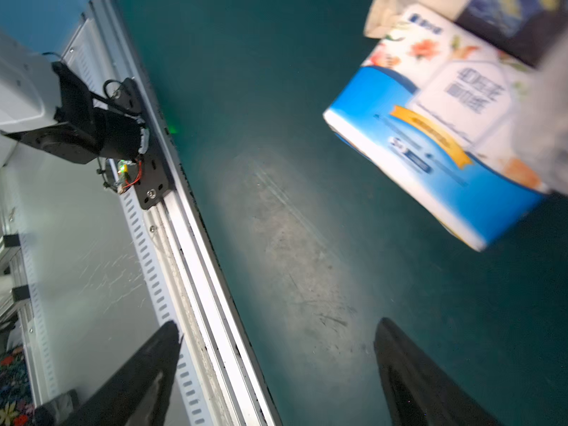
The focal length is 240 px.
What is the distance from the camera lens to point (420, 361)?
76 mm

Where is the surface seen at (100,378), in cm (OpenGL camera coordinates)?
(-32.0, -26.9, -40.3)

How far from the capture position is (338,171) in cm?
24.9

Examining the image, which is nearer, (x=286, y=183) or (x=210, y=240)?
(x=286, y=183)

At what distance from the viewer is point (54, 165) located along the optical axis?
0.48 metres

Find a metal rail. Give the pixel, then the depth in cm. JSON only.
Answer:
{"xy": [195, 258], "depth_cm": 32.0}

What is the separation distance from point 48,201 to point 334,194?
0.61 m

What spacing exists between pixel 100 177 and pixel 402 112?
48.3 centimetres

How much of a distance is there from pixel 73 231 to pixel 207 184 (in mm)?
345

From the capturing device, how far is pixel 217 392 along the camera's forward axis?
0.994 feet

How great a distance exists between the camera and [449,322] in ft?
0.70

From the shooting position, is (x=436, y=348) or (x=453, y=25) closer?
(x=453, y=25)

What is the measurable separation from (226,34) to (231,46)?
20mm

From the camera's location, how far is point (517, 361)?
7.76 inches

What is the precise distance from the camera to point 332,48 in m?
0.25

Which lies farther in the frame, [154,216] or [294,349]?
[154,216]

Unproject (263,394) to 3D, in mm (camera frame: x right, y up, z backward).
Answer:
(-25, -194, -279)

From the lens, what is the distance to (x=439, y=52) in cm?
15.2
